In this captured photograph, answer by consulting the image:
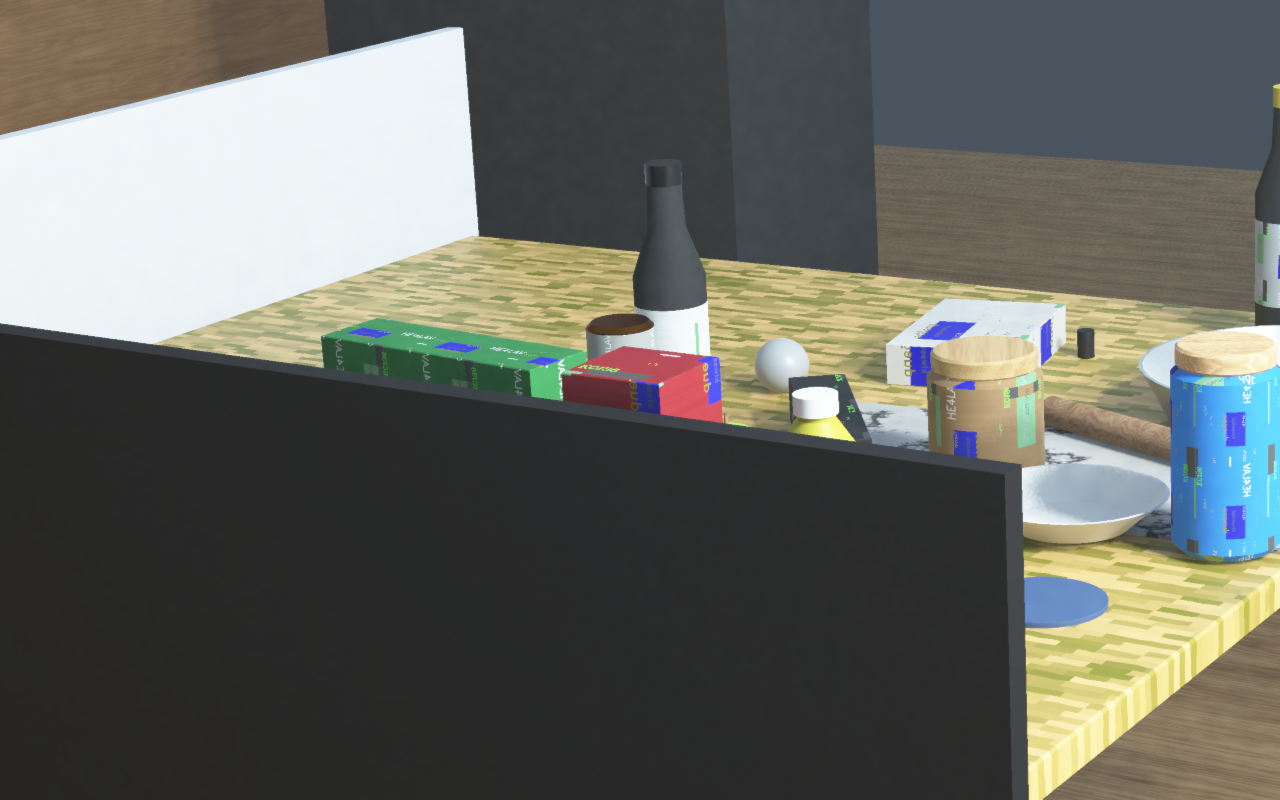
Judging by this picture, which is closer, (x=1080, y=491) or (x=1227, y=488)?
(x=1227, y=488)

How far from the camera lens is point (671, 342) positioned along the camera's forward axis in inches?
87.48

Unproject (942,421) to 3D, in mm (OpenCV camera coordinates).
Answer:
(228, 16, 2066)

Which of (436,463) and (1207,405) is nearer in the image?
(436,463)

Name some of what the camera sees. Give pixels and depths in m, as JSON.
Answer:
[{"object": "jar", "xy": [1225, 445], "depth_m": 1.869}]

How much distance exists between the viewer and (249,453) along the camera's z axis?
72.35 inches

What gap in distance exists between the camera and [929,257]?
19.999 feet

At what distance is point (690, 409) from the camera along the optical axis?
172.0 centimetres

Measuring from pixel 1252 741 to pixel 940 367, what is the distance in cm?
155.8

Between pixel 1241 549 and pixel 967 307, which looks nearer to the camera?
pixel 1241 549

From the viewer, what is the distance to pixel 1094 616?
5.952 ft

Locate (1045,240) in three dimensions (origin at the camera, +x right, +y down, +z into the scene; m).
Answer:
(0.915, -0.360, 6.189)

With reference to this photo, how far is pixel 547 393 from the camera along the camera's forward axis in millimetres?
1913

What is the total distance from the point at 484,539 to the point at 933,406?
0.474 m

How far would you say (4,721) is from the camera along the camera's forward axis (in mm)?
2065

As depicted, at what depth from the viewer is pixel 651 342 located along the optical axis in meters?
2.110

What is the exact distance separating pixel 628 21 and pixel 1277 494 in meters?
2.539

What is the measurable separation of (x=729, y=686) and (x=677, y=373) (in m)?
0.200
